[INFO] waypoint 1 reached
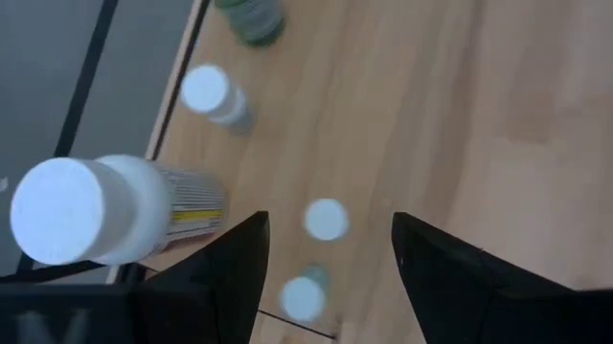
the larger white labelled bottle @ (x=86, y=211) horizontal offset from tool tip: 4.5 in left.
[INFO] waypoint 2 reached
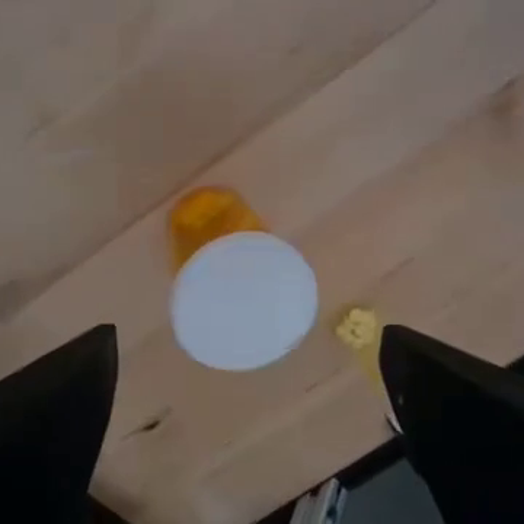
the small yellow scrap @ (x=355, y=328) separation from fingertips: 5.3 in.
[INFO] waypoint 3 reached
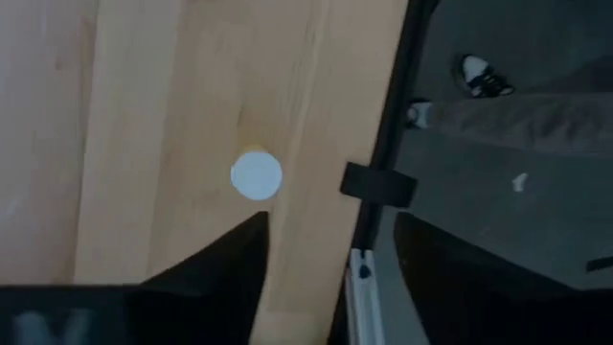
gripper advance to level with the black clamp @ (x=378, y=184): 4.9 in.
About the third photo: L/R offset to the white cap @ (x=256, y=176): 1.5 in left.
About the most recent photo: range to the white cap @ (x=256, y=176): 6.5 in.
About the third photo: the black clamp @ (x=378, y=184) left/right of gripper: Right.
